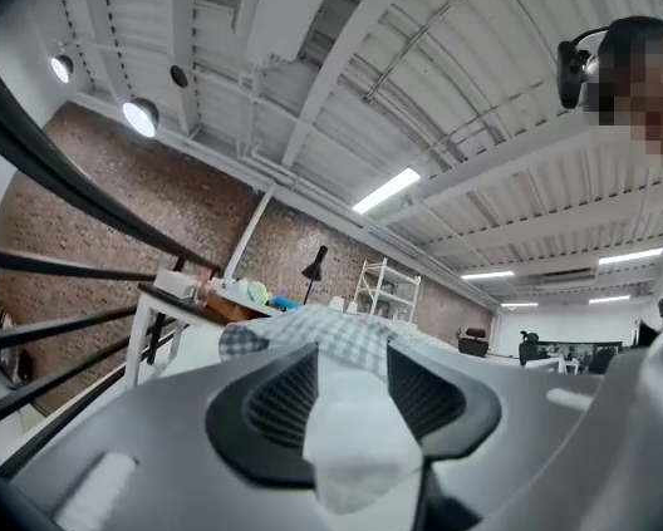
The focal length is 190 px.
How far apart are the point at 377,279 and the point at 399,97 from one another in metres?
3.01

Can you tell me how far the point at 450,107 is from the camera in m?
1.27

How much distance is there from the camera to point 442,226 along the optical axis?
3185mm

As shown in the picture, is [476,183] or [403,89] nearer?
[403,89]

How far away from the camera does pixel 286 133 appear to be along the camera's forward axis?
2347mm

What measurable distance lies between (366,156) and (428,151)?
84.8cm

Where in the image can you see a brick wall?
(79,231)

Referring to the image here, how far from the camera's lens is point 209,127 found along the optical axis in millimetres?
2568

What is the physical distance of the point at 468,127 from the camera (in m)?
1.37

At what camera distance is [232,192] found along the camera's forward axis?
110.45 inches

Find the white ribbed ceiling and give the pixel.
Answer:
[323, 9]

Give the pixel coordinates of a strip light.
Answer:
(384, 191)

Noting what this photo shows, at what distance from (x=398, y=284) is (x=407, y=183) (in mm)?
2503

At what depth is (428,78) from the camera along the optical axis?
1109 millimetres

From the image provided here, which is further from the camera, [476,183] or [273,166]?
[273,166]

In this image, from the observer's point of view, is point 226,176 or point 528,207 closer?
point 528,207

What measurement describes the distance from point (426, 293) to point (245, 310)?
4.34m

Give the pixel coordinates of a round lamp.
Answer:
[142, 116]

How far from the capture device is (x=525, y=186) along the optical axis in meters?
1.62

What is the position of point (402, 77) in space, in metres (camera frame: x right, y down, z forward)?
(0.612, -1.742, 1.198)

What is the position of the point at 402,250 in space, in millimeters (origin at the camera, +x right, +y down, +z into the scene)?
(1553, -322, 3969)
